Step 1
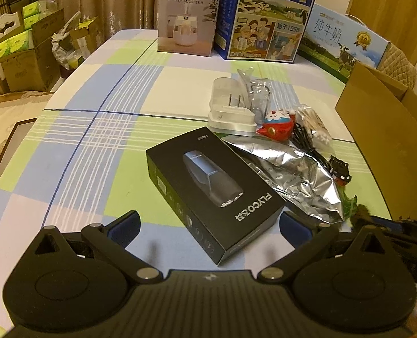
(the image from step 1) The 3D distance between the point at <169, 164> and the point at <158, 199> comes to 5.0cm.
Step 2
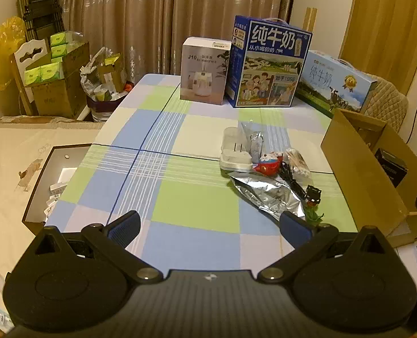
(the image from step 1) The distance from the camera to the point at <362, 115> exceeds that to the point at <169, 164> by 11.6cm.
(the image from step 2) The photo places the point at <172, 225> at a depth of 34.1cm.
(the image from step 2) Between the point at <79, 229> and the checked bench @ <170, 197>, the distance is 17.9cm.
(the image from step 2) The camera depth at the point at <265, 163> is 42.8cm.
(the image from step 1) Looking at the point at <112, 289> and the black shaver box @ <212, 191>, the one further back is the black shaver box @ <212, 191>.
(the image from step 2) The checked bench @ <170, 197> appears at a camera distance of 38.5cm.
